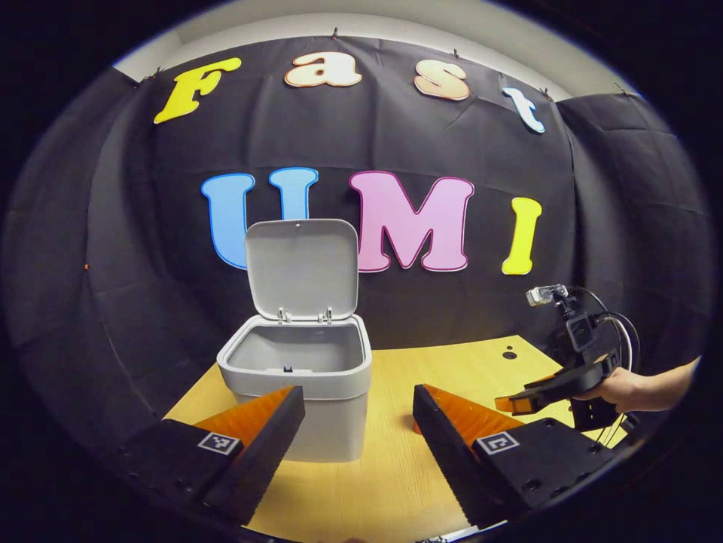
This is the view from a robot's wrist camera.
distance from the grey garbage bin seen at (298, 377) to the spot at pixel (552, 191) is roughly nine hundred seventy-eight millimetres
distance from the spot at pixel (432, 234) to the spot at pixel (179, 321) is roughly nine hundred sixteen millimetres
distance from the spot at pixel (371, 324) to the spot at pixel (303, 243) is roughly four hundred fifty-three millimetres
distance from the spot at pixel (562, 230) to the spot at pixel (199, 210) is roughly one thousand two hundred thirty-four millimetres
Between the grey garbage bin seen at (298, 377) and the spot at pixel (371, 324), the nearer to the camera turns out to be the grey garbage bin seen at (298, 377).
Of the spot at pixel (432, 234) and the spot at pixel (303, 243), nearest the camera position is the spot at pixel (303, 243).
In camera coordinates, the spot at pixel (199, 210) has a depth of five hundred fifty-five millimetres.
